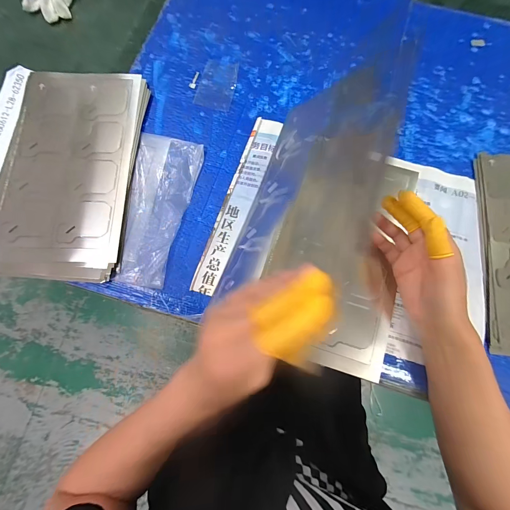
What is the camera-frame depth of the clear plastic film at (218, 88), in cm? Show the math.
Edges: (224, 61), (210, 109)
Real size across the line of sight ≈ 7.8 cm
Size in pixels = √((224 − 210)² + (109 − 61)²) = 50 px
Focal length ≈ 260 px
Depth = focal length × real size / size in pixels = 260 × 7.8 / 50 = 40.6 cm
